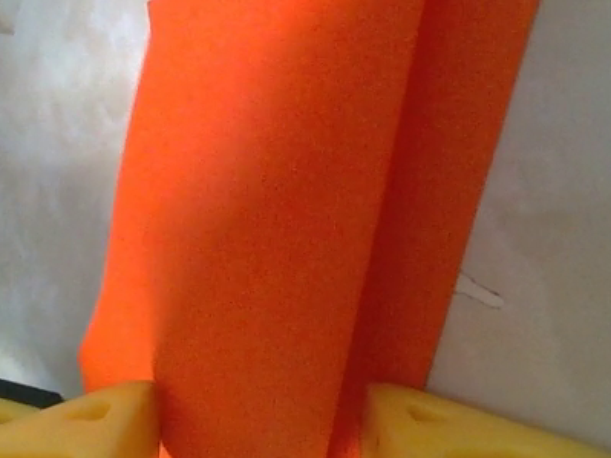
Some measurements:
left-right and up-down from the gripper's centerline to the orange paper seen at (299, 199): 5 millimetres right, 34 millimetres up
the orange paper seen at (299, 199) observed depth: 84 millimetres
